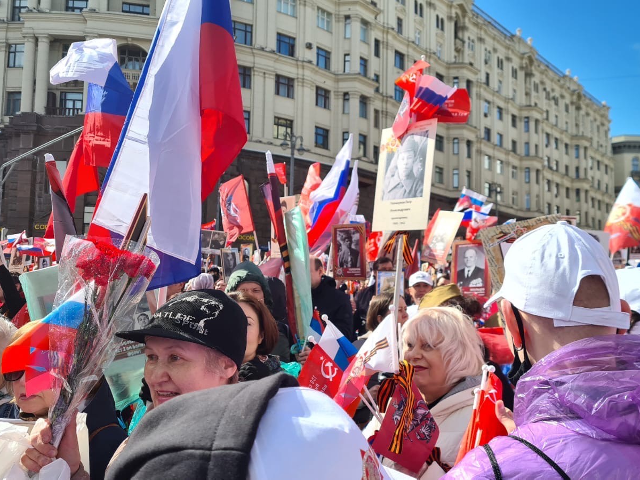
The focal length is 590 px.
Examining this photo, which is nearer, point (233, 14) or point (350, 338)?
point (350, 338)

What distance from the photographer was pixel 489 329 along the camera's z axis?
372 cm

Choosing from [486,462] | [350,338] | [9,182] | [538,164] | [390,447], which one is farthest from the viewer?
[538,164]

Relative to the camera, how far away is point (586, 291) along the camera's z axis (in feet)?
5.45

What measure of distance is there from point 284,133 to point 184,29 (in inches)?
1212

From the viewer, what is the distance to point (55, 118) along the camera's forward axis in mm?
31084

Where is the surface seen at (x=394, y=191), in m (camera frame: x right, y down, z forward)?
(0.69, -0.45, 5.43)

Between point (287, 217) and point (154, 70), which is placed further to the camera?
point (287, 217)

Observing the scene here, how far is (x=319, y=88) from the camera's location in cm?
3734

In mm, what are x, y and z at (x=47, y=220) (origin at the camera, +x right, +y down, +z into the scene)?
(-13650, -1005, 30598)

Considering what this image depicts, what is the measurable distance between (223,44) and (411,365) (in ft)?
8.36

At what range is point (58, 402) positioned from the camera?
198 centimetres

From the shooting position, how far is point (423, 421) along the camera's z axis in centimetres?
247

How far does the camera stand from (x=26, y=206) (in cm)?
3026

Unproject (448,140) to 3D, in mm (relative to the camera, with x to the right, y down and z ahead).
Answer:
(10503, -8108, 47386)

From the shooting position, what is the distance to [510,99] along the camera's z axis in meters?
54.9

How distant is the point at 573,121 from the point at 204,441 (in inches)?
2959

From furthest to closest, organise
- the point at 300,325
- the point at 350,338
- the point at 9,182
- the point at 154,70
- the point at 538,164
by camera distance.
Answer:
the point at 538,164, the point at 9,182, the point at 350,338, the point at 300,325, the point at 154,70

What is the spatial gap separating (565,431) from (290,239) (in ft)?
11.1

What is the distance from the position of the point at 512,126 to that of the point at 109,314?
57.8 metres

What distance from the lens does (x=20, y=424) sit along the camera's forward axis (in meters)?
2.11

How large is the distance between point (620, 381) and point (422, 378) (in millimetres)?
1617

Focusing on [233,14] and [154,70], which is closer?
[154,70]
